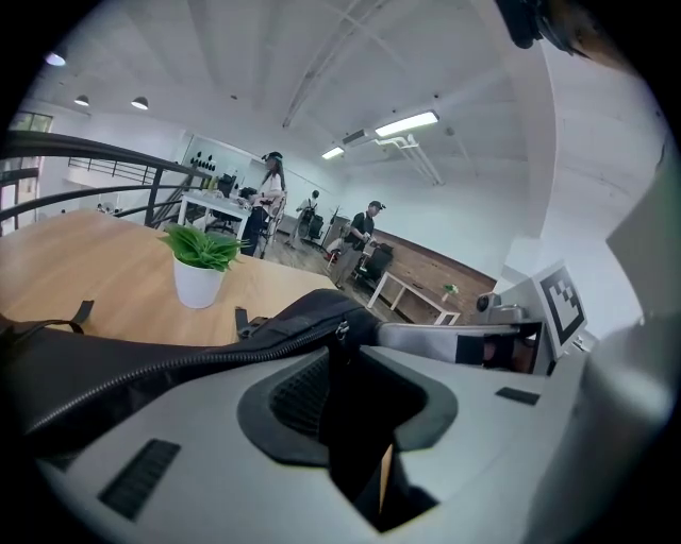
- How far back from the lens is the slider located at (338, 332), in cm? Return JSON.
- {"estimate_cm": 10.6}
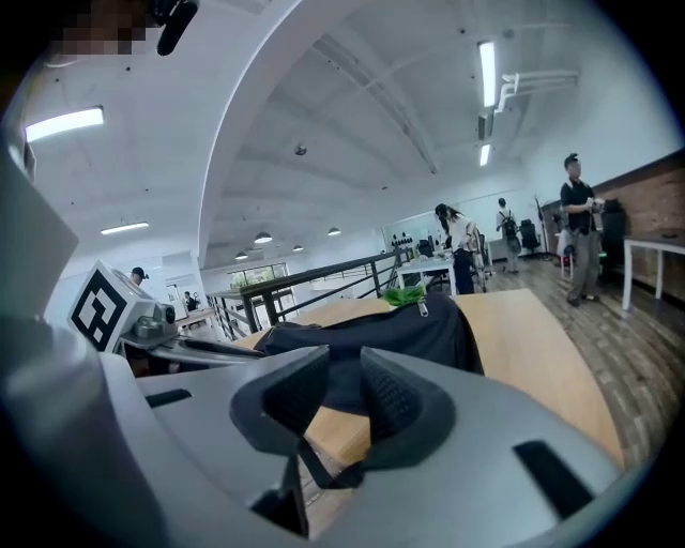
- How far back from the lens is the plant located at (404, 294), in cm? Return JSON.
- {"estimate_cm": 51.6}
